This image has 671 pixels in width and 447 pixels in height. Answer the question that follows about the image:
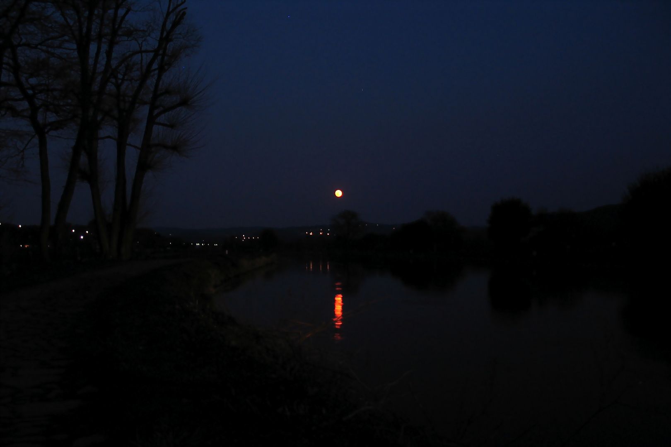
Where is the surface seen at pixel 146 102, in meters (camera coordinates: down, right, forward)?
(-4.60, -7.17, 18.12)

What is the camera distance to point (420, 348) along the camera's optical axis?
22.7 feet

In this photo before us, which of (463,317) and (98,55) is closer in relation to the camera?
(463,317)

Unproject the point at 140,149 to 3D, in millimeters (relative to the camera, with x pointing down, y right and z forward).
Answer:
(-2869, -7562, 18578)

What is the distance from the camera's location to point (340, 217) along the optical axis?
69.6m

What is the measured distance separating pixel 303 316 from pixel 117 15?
49.6 ft

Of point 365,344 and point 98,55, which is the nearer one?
point 365,344

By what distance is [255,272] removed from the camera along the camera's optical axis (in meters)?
21.8

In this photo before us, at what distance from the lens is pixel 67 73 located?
1191 cm

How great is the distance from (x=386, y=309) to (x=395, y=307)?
44 cm

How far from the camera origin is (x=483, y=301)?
12070 mm

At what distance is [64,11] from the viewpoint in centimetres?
1195

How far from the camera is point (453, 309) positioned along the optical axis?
416 inches

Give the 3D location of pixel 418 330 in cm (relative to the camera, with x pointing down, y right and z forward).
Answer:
(182, 141, 809)

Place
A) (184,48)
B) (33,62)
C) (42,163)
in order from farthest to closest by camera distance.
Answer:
(184,48) > (42,163) > (33,62)

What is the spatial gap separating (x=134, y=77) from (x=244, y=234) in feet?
124

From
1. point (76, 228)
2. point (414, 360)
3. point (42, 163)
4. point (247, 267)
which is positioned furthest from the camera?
point (76, 228)

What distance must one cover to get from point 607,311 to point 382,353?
21.5 ft

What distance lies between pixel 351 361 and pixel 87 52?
15527 mm

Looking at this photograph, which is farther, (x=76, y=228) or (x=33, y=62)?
(x=76, y=228)

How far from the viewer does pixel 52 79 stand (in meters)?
11.5

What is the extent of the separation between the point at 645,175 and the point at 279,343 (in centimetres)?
2952

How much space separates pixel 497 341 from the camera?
748cm
